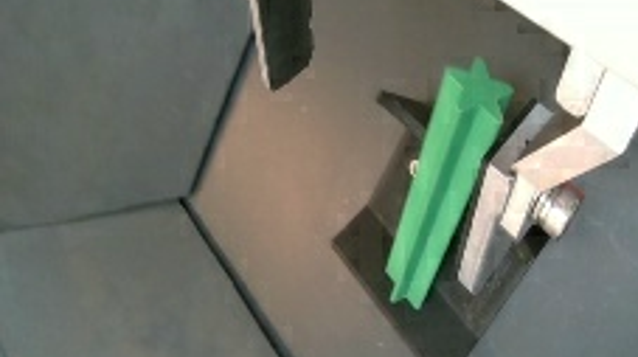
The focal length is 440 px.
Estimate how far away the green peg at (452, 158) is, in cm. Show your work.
Real size ~ 14.9 cm
Edges: (406, 298), (485, 63)
Apparent size = sqrt((485 - 406)**2 + (298 - 63)**2) = 248 px
Depth = focal length * real size / apparent size = 440 * 14.9 / 248 = 26.4 cm
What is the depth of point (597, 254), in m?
0.289
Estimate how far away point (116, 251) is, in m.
0.462
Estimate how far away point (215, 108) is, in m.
0.438
